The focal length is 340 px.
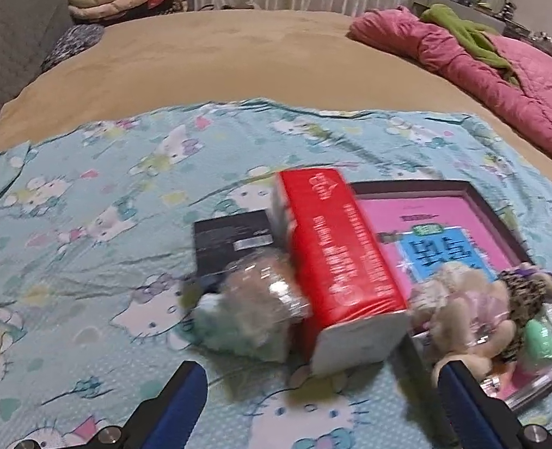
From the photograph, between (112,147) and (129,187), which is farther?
(112,147)

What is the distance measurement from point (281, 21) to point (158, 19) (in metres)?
0.586

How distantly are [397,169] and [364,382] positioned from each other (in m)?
0.346

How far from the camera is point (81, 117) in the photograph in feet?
1.888

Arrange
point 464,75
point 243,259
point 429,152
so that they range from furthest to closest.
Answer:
point 464,75 → point 429,152 → point 243,259

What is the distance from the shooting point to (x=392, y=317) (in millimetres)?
217

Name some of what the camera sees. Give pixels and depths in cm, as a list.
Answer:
- pink quilt [546,95]: 71.8 cm
- Hello Kitty sheet [56,242]: 35.4 cm
- dark shallow box [487,216]: 40.7 cm
- mint green toy [541,340]: 23.0 cm
- black flat box [233,242]: 28.9 cm

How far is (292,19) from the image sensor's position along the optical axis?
1.310 meters

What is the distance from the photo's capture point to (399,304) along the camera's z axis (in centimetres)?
21.9

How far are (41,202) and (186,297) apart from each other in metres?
0.297

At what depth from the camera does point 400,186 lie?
41.8 centimetres

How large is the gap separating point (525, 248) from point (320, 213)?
316 mm

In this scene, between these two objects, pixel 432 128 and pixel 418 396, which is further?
pixel 432 128

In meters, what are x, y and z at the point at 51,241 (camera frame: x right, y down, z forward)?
(-0.285, 0.009, 0.354)

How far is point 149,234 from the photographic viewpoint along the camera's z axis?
37.5cm

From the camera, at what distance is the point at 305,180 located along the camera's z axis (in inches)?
12.55

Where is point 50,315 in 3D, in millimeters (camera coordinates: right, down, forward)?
(-241, 82, 284)

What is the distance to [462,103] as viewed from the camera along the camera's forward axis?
2.520 feet
